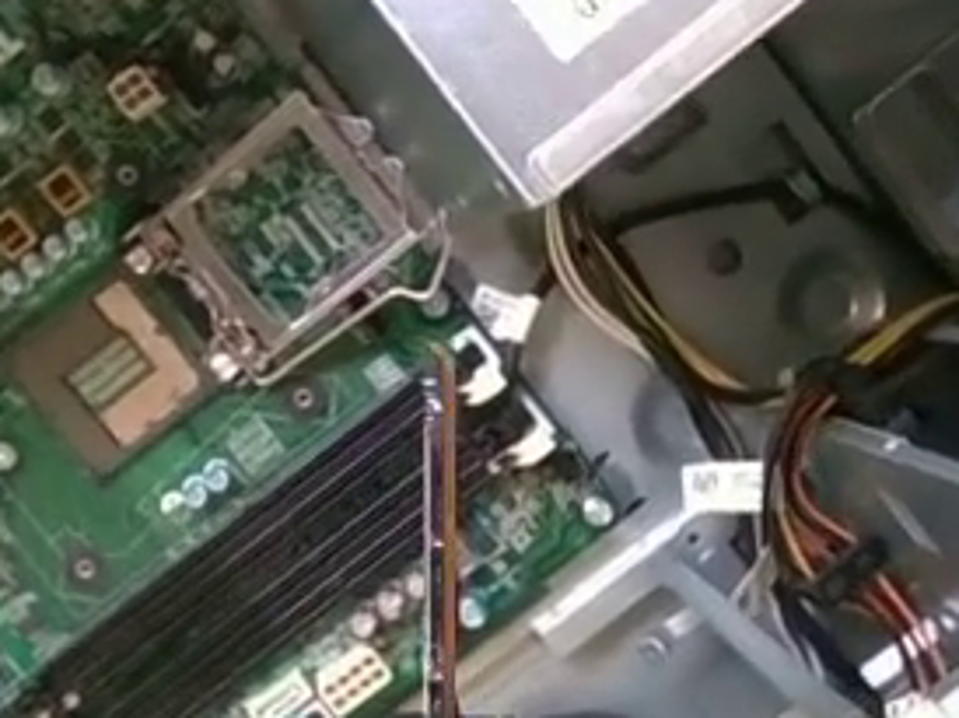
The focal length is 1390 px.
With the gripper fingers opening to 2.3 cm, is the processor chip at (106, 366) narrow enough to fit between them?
No.

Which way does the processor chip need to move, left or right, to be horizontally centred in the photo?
Right.

